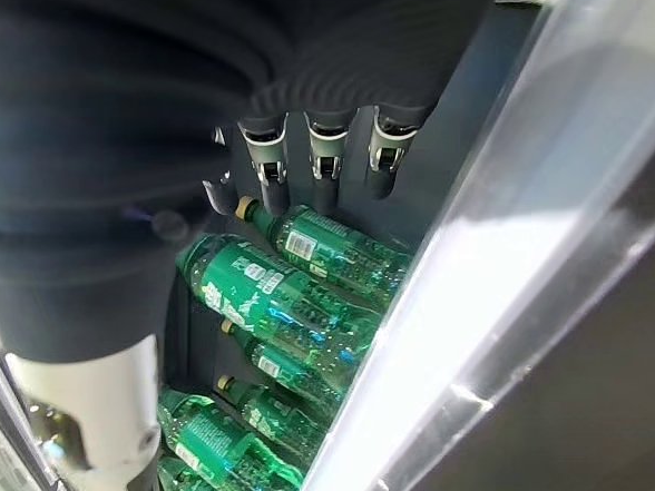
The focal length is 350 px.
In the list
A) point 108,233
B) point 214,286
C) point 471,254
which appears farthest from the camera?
point 214,286

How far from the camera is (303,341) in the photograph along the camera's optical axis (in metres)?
0.22

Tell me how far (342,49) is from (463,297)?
12.8 cm

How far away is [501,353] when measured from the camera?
0.509 ft

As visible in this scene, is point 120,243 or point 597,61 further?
point 597,61

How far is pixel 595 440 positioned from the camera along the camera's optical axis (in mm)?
168

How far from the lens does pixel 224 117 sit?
0.06m

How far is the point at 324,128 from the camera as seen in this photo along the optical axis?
12.5cm

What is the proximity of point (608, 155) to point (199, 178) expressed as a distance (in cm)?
13.2

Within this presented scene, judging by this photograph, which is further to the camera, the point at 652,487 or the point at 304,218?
the point at 304,218

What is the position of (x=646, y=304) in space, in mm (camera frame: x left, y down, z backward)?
(-124, 23, -145)

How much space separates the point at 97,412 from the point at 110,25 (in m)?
0.06

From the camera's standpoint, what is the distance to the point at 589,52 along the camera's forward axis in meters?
0.12

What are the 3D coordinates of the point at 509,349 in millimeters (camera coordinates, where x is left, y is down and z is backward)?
(-75, 43, -150)

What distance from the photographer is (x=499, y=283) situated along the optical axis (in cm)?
15.4

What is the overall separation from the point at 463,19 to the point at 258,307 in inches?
7.69

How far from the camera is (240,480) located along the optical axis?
0.29 m

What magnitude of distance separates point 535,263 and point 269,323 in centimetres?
15.3

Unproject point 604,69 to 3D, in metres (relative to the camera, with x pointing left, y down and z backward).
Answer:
(-0.089, -0.056, -0.121)

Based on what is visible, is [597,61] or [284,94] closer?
[284,94]

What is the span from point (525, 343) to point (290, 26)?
14.5cm

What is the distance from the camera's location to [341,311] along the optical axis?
0.745ft

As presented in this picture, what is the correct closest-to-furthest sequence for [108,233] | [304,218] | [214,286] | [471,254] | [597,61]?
[108,233], [597,61], [471,254], [214,286], [304,218]
